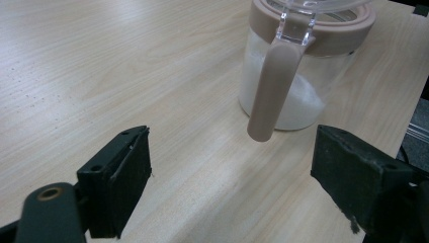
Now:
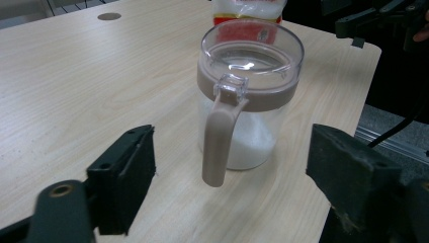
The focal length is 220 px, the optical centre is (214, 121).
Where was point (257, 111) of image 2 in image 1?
[321, 56]
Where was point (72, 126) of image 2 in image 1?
[108, 76]
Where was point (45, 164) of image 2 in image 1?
[82, 109]
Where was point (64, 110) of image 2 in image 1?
[100, 61]
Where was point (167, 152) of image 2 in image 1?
[205, 107]
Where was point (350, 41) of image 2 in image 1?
[411, 8]
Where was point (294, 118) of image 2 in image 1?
[344, 85]
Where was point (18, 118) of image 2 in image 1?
[57, 66]
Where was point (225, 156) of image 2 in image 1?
[280, 102]
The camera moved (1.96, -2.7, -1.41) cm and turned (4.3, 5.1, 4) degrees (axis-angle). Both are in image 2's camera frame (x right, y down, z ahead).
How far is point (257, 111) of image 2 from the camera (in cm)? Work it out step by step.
Match in image 1: (321, 56)
Lens distortion: small
Without the rotation = (321, 56) rotated by (-4.3, -5.1, -4) degrees = (292, 69)
Disparity in y = 69 − 111 = -42 px
Pixels from centre = 69 − 121 = -52 px
Depth = (focal length × move down − pixels from centre × move ahead) / disparity = (220 × (-2.7) − (-52) × (-1.41)) / (-42) = (-594 − 73.32) / (-42) = -667.32 / (-42) = 15.9 cm
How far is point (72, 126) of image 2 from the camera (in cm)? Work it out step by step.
Match in image 1: (108, 76)
Lens distortion: small
Without the rotation = (108, 76) rotated by (-4.3, -5.1, -4) degrees = (82, 100)
Disparity in y = 100 − 126 = -26 px
Pixels from centre = 100 − 121 = -21 px
Depth = (focal length × move down − pixels from centre × move ahead) / disparity = (220 × (-2.7) − (-21) × (-1.41)) / (-26) = (-594 − 29.61) / (-26) = -623.61 / (-26) = 24.0 cm
